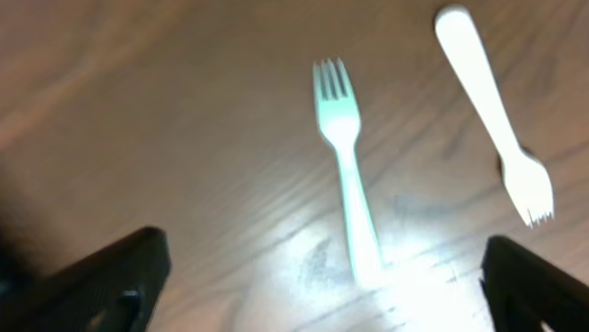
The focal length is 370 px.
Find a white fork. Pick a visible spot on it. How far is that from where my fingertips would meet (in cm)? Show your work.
Where the fingertips would meet: at (321, 261), depth ≈ 9.5 cm
White fork: at (337, 110), depth ≈ 24.0 cm
Ahead = object depth - fingertip depth = 24.0 - 9.5 = 14.5 cm
Right of the fingertips ≈ 1.0 cm
Down from the fingertips ≈ -4.4 cm
Distance = √(ahead² + right² + down²) = √(14.5² + 1.0² + (-4.4)²) = 15.2 cm
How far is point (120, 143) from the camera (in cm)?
25.0
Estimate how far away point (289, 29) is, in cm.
23.3
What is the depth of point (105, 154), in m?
0.251
